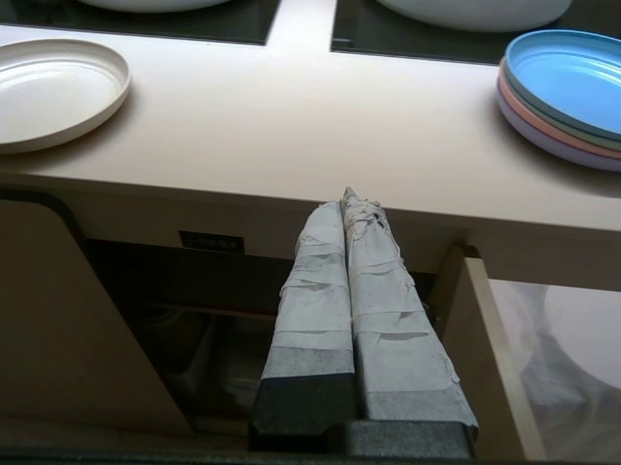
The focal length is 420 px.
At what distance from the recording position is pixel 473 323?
357 mm

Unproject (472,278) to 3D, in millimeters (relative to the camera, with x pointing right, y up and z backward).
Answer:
(143, -41, -364)

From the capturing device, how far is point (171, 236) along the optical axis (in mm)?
431

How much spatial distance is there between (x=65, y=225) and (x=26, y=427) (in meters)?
0.97

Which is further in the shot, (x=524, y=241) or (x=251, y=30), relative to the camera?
(x=251, y=30)

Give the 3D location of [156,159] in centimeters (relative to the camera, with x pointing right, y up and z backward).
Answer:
(-14.4, 6.8, -38.8)

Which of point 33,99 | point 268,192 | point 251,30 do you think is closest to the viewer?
point 268,192

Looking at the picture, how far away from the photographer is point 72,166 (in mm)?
377

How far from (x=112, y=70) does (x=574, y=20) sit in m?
0.67

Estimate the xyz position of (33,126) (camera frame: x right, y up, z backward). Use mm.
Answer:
(-275, 105, -407)

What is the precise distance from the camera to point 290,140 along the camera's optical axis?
41.4cm

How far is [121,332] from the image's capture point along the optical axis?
0.59 metres

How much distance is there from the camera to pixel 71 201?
1.335 feet

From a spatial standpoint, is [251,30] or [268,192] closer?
[268,192]

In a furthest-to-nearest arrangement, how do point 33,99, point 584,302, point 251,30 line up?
point 584,302, point 251,30, point 33,99

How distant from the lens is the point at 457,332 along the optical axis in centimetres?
39.4

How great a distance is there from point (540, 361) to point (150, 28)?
81.5 cm

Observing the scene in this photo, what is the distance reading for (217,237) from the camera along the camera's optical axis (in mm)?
424

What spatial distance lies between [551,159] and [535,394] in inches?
18.77

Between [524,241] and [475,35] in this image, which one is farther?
[475,35]

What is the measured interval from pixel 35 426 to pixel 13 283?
79.3 cm

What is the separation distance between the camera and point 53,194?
1.310 feet

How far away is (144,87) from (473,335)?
1.408 feet
